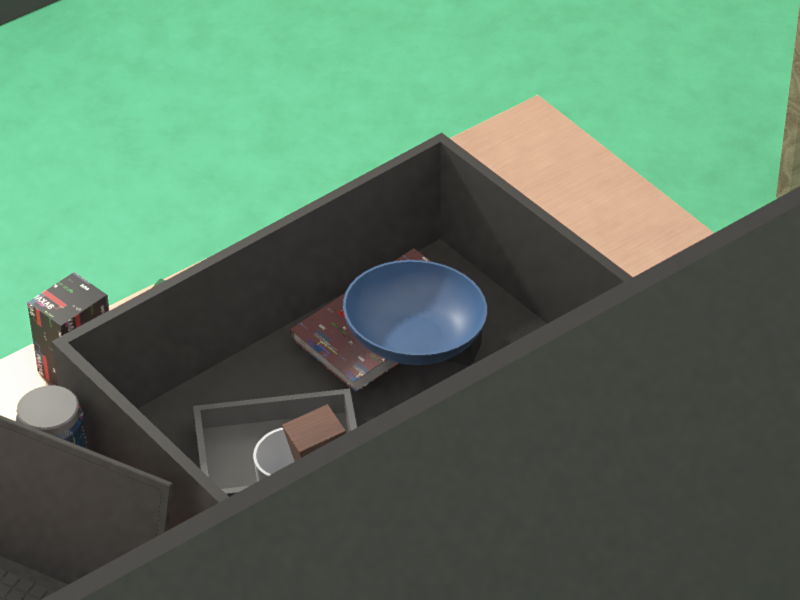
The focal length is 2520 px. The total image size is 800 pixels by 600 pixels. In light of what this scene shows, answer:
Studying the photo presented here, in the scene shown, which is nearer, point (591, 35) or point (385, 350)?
point (385, 350)

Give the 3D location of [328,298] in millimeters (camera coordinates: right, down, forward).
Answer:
(-92, -2, 3244)

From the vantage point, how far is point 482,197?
10.496 ft

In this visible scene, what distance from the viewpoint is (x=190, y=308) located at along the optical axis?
3.07m

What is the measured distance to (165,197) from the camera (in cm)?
446.2

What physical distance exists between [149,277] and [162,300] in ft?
4.23

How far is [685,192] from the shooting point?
14.631 feet

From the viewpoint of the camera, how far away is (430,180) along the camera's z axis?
10.663ft

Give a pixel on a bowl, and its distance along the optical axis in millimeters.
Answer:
[414, 311], 3136 millimeters

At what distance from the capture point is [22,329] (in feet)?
13.84

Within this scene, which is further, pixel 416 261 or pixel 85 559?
pixel 416 261

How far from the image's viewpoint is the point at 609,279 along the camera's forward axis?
120.05 inches

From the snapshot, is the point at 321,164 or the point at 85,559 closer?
the point at 85,559

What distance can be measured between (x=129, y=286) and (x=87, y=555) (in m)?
1.48

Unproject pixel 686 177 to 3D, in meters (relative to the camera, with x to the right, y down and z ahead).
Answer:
(0.511, -0.219, 4.489)

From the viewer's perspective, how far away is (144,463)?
289.8cm

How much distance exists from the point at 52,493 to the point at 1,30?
2144mm

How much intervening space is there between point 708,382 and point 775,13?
236.3 cm
